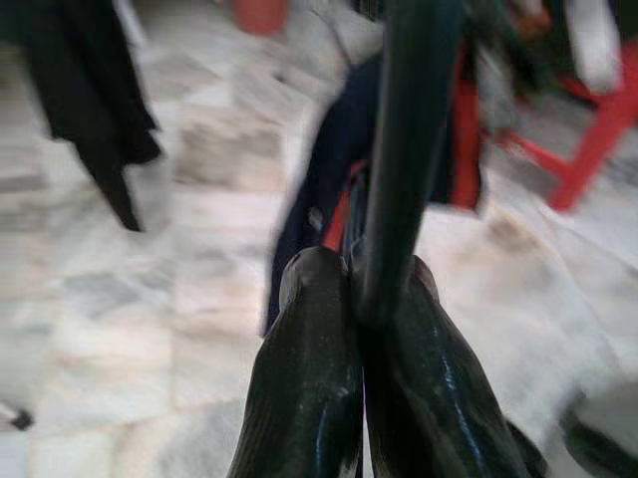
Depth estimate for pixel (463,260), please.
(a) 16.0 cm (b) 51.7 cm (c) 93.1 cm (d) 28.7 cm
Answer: c
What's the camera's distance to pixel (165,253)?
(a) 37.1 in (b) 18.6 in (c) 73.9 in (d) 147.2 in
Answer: a
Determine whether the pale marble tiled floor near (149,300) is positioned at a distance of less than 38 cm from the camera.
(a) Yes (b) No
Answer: b
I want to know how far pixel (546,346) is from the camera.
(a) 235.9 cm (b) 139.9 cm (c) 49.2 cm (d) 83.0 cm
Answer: d
